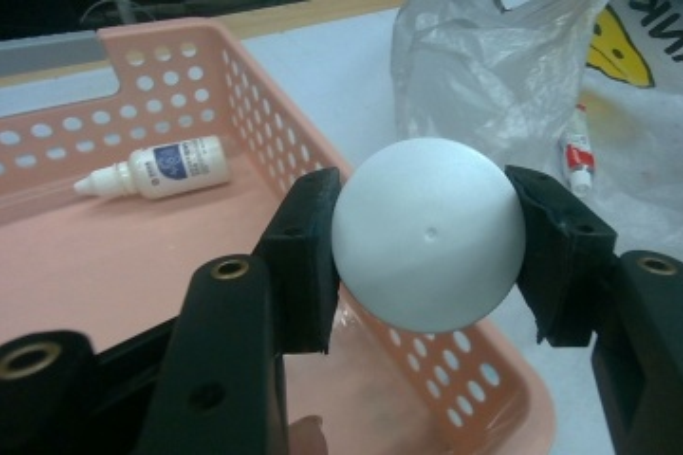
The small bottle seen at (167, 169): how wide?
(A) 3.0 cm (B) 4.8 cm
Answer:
(A)
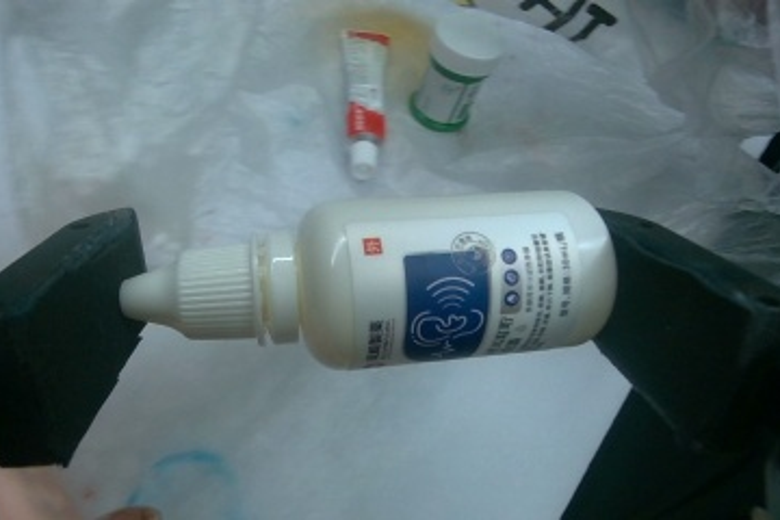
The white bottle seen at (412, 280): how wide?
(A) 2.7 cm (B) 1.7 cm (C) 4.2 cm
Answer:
(A)
